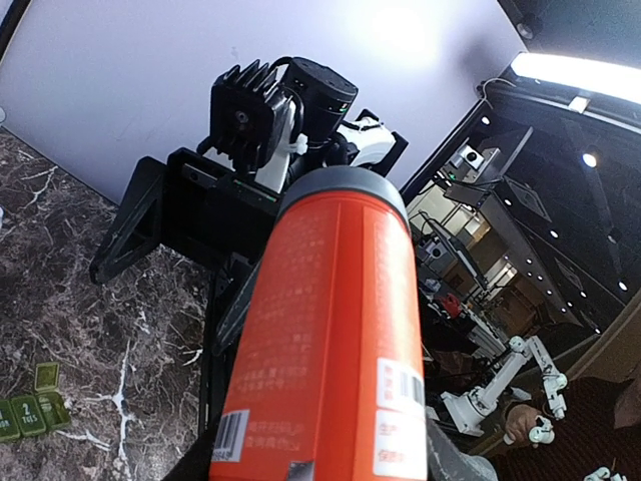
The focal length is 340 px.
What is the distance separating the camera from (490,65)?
0.697 m

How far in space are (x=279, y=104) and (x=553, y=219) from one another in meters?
5.775

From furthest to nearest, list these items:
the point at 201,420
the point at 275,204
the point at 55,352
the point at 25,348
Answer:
the point at 55,352 > the point at 25,348 > the point at 275,204 > the point at 201,420

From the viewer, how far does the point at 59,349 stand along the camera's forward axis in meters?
0.323

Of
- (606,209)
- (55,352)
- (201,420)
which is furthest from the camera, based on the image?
(606,209)

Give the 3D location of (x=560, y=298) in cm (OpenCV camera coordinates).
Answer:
(429.5, 96.8, 482.6)

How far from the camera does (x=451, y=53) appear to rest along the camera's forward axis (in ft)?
2.211

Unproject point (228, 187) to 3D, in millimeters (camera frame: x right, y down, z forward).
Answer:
(-50, -32, 200)

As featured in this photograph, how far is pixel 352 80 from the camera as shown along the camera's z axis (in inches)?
26.65

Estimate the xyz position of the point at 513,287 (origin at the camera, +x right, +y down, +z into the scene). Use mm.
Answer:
(3319, 741, 4981)

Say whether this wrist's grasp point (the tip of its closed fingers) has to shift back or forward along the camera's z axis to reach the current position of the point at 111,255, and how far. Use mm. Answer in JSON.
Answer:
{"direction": "forward", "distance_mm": 68}

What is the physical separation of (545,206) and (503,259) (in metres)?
1.139

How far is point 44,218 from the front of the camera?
450 mm

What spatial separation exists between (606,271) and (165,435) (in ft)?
18.218

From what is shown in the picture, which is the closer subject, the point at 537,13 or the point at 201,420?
the point at 201,420

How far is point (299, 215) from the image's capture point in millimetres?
105

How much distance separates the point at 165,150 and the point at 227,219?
57.0 centimetres

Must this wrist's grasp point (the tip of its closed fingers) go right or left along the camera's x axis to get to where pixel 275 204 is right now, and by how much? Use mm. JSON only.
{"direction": "left", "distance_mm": 24}

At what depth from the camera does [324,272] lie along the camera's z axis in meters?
0.084

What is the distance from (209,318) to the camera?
0.589 meters

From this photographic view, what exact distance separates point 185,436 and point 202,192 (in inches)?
6.70

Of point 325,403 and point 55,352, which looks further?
point 55,352

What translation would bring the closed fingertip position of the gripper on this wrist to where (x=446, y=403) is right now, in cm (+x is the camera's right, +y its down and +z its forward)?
(41.4, 44.6, 84.0)

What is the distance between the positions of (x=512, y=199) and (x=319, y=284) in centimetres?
624.5

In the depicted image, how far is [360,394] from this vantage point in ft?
0.203

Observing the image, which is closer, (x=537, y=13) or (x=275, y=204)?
(x=275, y=204)

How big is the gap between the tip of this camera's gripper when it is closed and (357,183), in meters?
0.077
